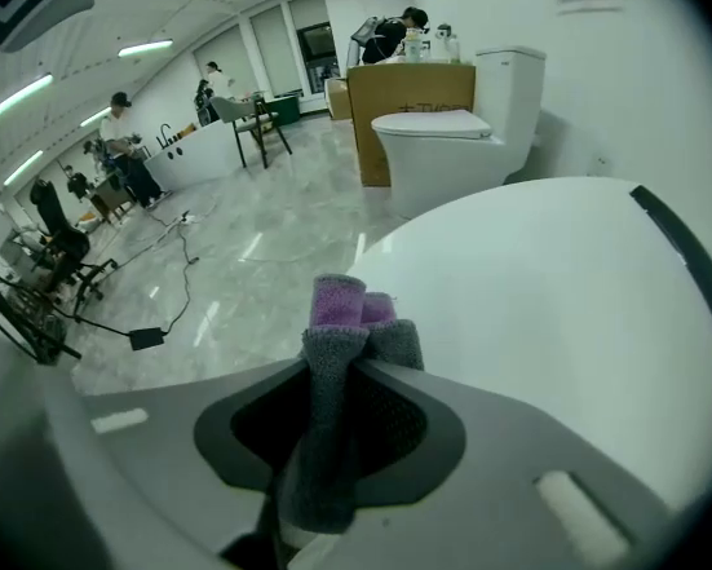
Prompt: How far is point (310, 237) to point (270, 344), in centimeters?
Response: 51.9

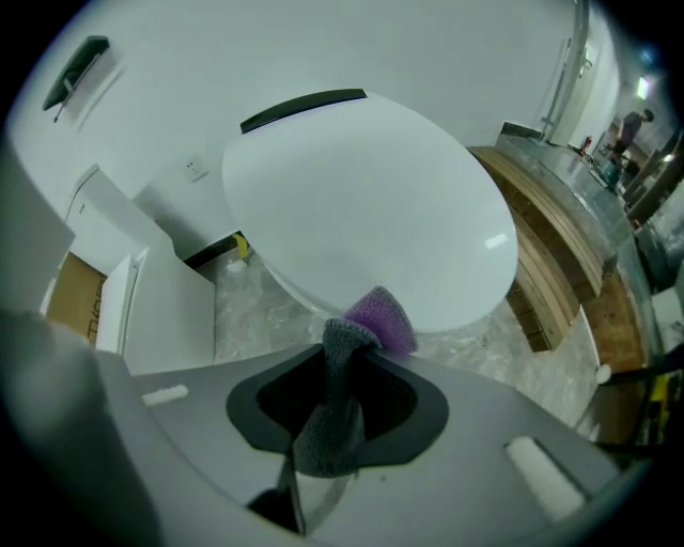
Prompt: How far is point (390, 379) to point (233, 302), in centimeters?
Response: 78.5

